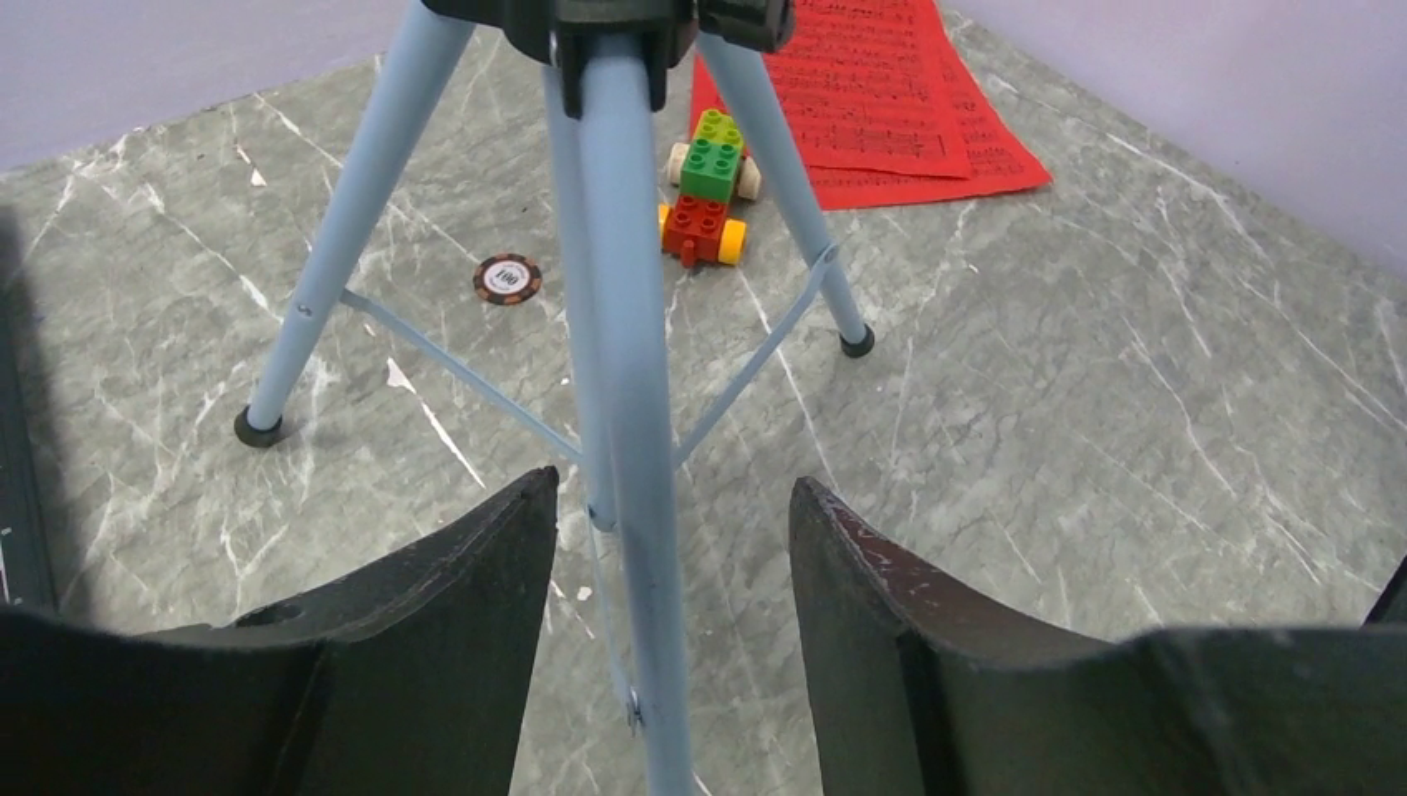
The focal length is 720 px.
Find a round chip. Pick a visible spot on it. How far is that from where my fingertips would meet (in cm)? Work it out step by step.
Where the fingertips would meet: at (672, 487), depth ~ 14.9 cm
Round chip: at (508, 277), depth ~ 43.5 cm
Ahead = object depth - fingertip depth = 43.5 - 14.9 = 28.6 cm
Right of the fingertips ~ -11.1 cm
Down from the fingertips ~ -9.3 cm
Total distance = sqrt(ahead**2 + right**2 + down**2) = sqrt(28.6**2 + (-11.1)**2 + (-9.3)**2) = 32.1 cm
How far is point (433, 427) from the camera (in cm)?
37.6
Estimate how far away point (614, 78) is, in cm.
14.4
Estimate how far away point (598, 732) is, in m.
0.30
